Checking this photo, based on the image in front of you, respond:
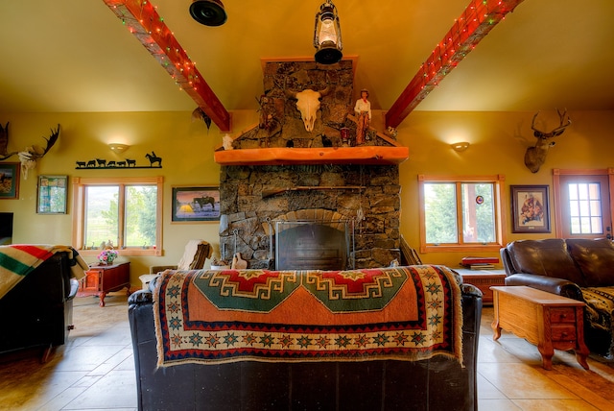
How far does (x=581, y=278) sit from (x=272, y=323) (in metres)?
3.33

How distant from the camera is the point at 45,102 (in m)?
4.62

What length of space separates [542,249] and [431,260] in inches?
72.1

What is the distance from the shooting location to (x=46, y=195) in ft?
15.7

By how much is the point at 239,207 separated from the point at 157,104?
2322mm

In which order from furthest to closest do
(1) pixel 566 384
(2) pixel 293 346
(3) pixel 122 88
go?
1. (3) pixel 122 88
2. (1) pixel 566 384
3. (2) pixel 293 346

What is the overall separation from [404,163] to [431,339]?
3896mm

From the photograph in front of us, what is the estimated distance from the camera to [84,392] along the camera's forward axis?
77.9 inches

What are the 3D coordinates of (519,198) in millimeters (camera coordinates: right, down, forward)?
(3536, -120, 4867)

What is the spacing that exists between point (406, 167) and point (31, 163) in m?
6.08

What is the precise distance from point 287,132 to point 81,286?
3669mm

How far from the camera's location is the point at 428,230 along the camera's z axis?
4879mm

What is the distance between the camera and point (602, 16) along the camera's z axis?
10.9 feet

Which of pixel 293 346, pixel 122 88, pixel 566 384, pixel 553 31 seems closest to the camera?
pixel 293 346

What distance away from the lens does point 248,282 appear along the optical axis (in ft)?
4.49

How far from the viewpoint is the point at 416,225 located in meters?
4.83

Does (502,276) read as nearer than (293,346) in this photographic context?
No

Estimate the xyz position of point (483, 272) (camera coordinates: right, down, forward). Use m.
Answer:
(2.57, 0.97, 4.27)

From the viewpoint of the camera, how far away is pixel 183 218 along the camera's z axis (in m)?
4.81

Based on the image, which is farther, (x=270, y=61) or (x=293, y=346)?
(x=270, y=61)

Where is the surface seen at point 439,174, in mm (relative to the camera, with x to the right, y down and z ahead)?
(2211, -519, 4867)

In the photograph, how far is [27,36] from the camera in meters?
3.54

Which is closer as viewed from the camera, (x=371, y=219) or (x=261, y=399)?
(x=261, y=399)
